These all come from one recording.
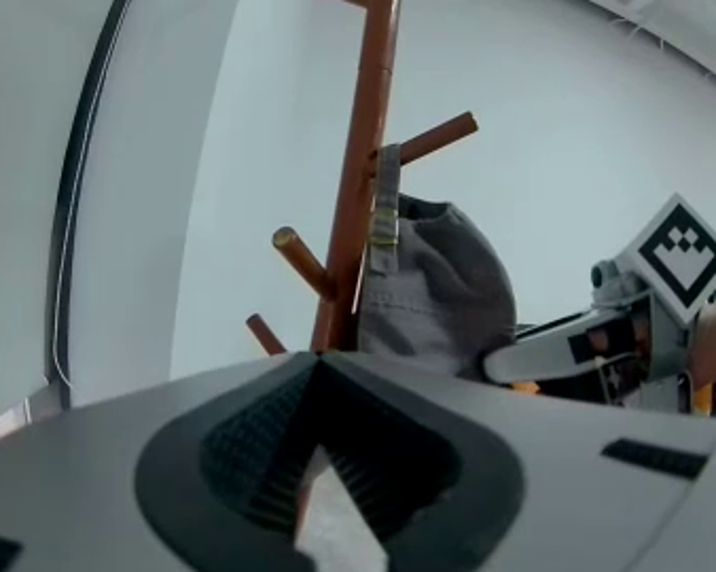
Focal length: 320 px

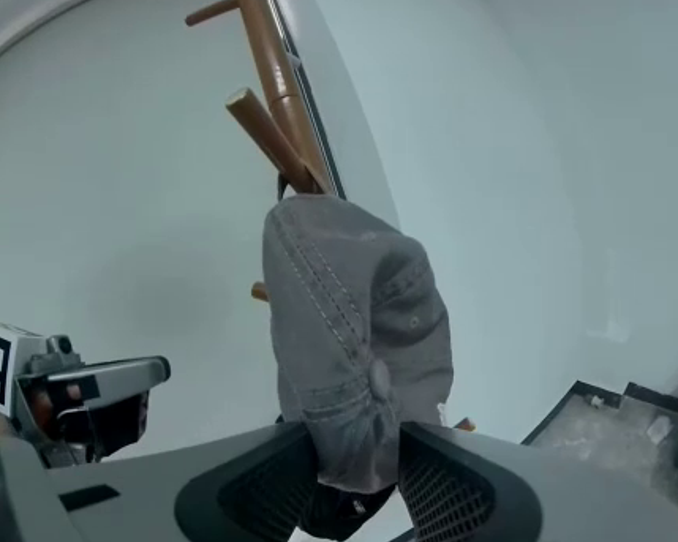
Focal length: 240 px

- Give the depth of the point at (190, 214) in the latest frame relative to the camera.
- 594 mm
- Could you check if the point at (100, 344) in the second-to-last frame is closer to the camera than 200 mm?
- No
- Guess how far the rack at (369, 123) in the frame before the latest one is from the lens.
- 240 mm
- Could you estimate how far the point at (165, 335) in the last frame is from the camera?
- 570 mm
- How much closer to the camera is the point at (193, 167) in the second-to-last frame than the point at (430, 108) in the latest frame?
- 86 mm
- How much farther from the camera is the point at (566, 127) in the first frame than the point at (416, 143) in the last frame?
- 942 mm
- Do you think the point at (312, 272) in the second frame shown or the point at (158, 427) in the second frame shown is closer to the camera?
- The point at (312, 272) in the second frame shown
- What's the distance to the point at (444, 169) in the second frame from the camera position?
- 547 mm
